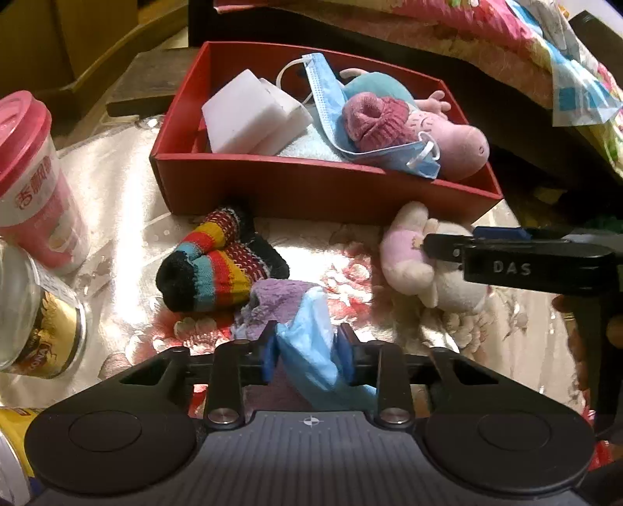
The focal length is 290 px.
Along the camera's viewing axis, the fuzzy purple cloth at [278, 301] is 17 centimeters out.
The depth at the knitted maroon hat at [375, 122] is 19 centimeters.
Going straight from the surface at [416, 184] to the pleated blue mask at [309, 343] covers 14 centimeters.
Looking through the camera, the ribbed striped sock at [216, 272] is about 17 centimeters away.
